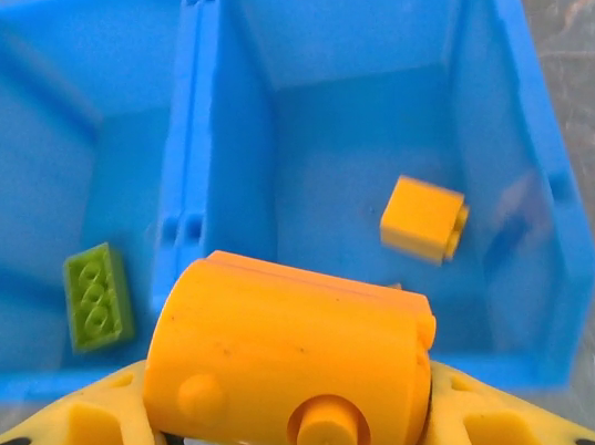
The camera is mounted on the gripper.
farther one between the surface at [202, 230] and the surface at [238, 351]:
surface at [202, 230]
lens-to-surface at [461, 387] distance (cm):
8.0
viewer distance to the surface at [284, 102] (cm):
33.0
the surface at [110, 120] distance from viewpoint (cm):
36.0
the surface at [296, 140] camera distance (cm):
31.6
the surface at [591, 31] distance to camera (cm):
30.3
Euclidean the surface at [591, 31]–the surface at [296, 140] (cm):
22.1
